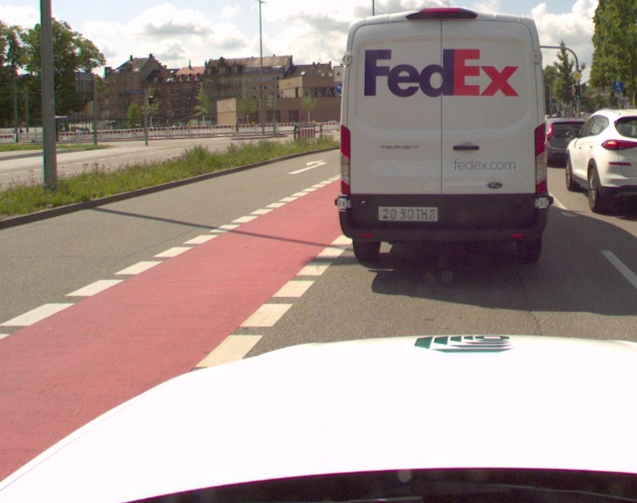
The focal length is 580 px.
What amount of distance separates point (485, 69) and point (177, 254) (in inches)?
160

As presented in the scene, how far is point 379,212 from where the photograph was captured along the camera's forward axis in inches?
218

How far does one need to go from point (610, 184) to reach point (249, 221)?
212 inches

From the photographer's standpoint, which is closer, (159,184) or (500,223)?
(500,223)

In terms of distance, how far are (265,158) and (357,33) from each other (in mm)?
14552

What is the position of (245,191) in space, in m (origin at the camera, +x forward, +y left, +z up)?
(12.79, 1.41, 1.26)

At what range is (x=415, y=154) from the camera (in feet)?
17.3

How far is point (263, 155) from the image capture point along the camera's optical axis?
21524 millimetres

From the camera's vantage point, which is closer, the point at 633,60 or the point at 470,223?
the point at 470,223

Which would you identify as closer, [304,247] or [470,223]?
[470,223]

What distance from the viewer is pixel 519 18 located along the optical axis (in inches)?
192

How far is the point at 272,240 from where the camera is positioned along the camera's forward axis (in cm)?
780

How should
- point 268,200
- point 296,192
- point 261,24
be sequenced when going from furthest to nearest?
point 261,24 > point 296,192 > point 268,200

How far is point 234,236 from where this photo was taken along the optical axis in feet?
26.8

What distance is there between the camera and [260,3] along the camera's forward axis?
52282 mm

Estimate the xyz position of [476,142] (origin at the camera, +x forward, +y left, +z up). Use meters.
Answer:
(5.11, -1.43, 0.95)

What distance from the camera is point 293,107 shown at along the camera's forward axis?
8024cm

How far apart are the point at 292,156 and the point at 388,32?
55.3 feet

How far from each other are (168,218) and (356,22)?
547 cm

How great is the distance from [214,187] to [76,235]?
5.08m

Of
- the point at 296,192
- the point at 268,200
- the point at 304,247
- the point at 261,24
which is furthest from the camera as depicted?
the point at 261,24

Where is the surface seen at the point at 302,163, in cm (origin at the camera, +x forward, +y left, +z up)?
(1969, 46, 286)

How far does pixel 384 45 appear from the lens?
5232mm
